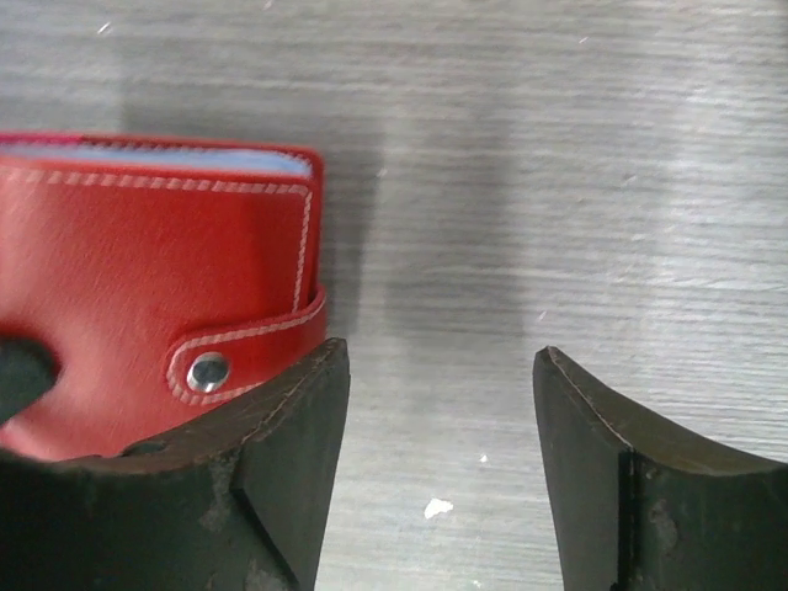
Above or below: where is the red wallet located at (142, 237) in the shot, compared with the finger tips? Above.
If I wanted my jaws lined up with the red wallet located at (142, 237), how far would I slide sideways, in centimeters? Left: 6.6 centimeters.
